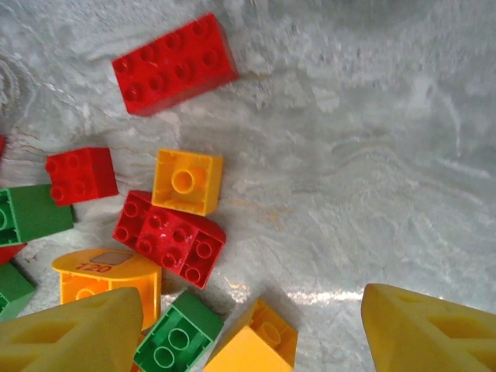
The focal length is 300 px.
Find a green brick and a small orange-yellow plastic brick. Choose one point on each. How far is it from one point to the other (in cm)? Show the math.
Green brick: at (29, 213), depth ≈ 17.2 cm
Small orange-yellow plastic brick: at (187, 185), depth ≈ 16.6 cm
Offset in the image plane ≈ 9.4 cm
Depth offset = 17.2 − 16.6 = 0.6 cm
Straight-line distance = √(offset in the image plane² + depth offset²) = √(9.4² + 0.6²) = 9.4 cm
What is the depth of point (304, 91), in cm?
16.4
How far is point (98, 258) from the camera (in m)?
0.178
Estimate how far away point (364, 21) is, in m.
0.154
